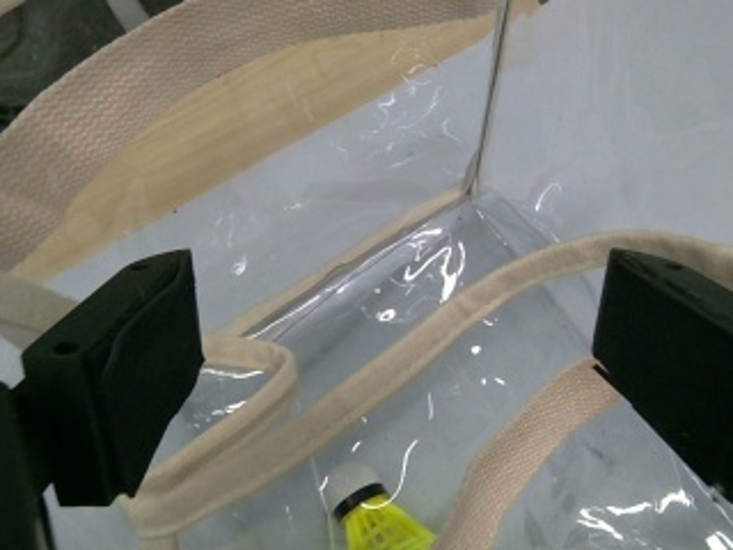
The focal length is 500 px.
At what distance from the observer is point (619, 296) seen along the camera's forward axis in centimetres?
9.5

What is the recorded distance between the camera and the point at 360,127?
0.319 meters

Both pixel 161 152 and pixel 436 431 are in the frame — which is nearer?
pixel 436 431

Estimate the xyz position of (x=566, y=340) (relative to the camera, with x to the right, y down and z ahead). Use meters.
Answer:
(0.107, 0.035, 0.265)

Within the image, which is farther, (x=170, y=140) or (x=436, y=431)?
(x=170, y=140)

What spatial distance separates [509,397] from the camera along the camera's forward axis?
25.3 centimetres

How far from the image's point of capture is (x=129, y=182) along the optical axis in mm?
309

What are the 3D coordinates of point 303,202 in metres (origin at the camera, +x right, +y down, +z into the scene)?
(-0.038, -0.043, 0.299)

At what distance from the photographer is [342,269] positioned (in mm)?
281

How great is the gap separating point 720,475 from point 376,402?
0.234 feet

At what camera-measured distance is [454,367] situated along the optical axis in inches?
10.22

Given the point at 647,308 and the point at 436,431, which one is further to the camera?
the point at 436,431

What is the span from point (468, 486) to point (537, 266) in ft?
0.199

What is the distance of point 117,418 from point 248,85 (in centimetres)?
30.6

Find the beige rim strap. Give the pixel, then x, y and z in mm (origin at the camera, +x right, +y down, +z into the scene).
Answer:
[418,344], at (13, 18, 128)

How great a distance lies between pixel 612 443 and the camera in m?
0.245

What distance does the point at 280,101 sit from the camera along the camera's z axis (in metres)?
0.329

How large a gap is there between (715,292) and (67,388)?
100mm

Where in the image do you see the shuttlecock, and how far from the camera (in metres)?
(379, 528), 0.218 metres
